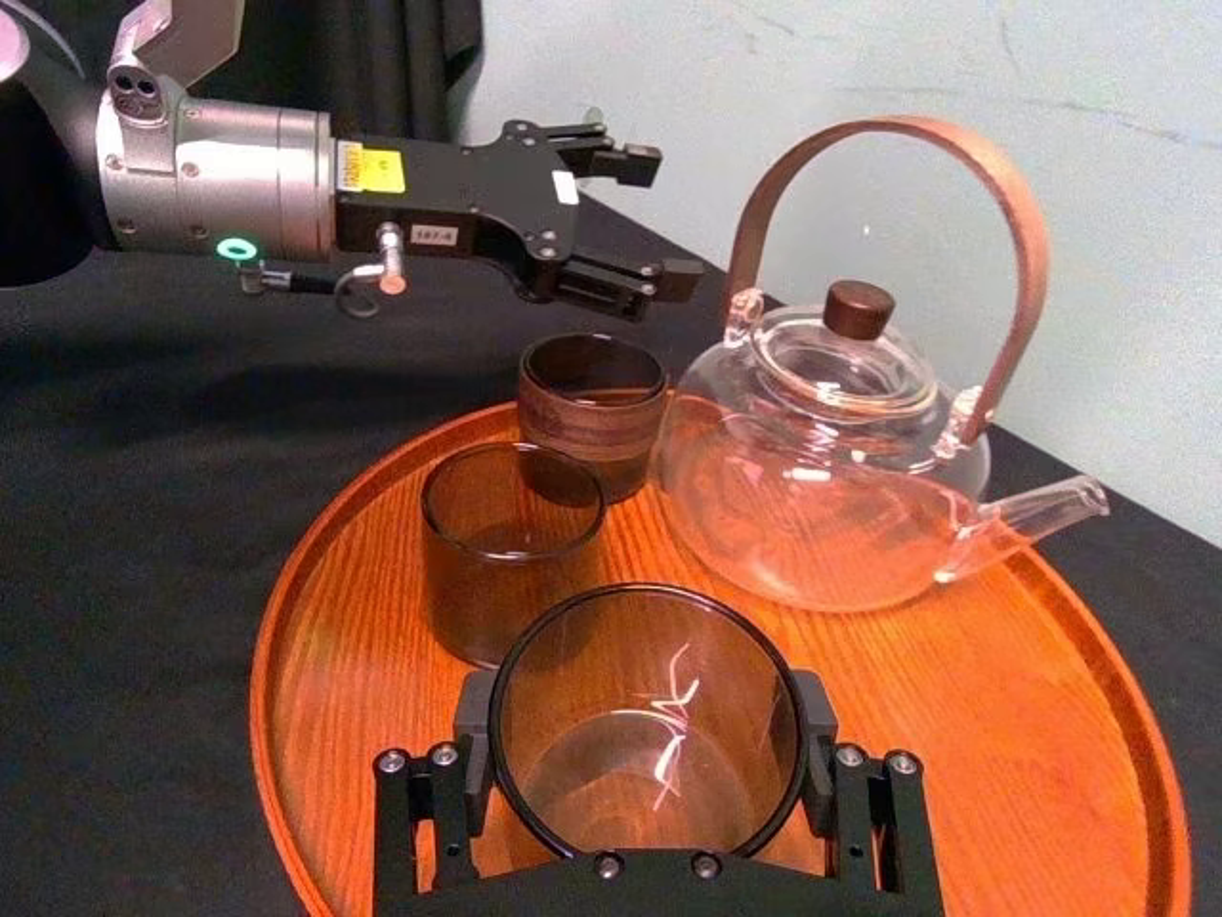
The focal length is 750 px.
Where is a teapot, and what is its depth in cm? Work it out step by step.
Pixel: (821, 469)
Edges: (802, 143), (906, 601)
Span in pixels = √((906 − 802)² + (601 − 143)²) = 470 px
Actual span ≈ 19.1 cm
Distance = focal length × actual span / span in pixels = 750 × 19.1 / 470 = 30.5 cm
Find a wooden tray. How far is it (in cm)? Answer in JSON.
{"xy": [995, 677], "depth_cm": 30.4}
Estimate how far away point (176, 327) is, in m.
0.473
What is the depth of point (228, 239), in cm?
29.4
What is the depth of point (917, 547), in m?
0.301
